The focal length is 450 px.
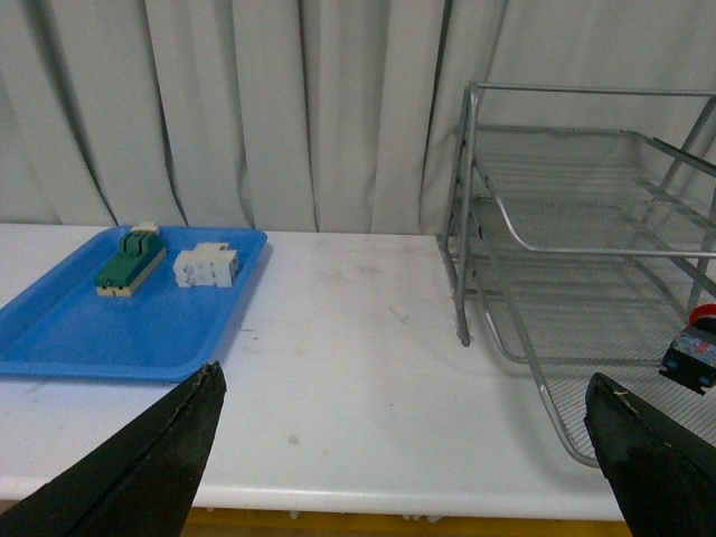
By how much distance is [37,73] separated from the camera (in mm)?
581

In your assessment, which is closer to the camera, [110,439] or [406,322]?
[110,439]

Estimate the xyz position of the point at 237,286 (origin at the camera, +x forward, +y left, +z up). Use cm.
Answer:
(54.8, 14.7, -1.4)

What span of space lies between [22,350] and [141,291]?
14.7 cm

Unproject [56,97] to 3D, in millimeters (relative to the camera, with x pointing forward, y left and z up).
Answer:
(606, 413, 243)

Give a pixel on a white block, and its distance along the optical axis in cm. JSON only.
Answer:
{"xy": [207, 265], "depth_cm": 57.4}

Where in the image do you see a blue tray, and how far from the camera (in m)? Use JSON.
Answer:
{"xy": [68, 336], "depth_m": 0.519}

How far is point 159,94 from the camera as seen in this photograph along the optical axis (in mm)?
629

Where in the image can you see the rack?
[558, 252]

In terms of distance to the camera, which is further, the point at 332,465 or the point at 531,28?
the point at 531,28

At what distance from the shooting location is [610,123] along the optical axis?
628 millimetres

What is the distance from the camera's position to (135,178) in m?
0.70

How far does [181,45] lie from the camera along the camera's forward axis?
583 millimetres

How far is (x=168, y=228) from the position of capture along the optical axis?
0.67 metres

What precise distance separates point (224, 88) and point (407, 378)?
1.491ft

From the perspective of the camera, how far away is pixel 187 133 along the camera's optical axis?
653 millimetres

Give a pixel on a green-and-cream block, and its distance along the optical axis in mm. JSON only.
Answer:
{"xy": [129, 258], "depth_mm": 590}

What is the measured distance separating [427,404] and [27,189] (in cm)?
70.0

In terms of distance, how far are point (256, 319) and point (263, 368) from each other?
9.0cm

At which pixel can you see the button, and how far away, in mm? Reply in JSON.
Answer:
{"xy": [694, 356], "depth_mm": 324}

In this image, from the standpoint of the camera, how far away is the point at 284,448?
0.39 metres
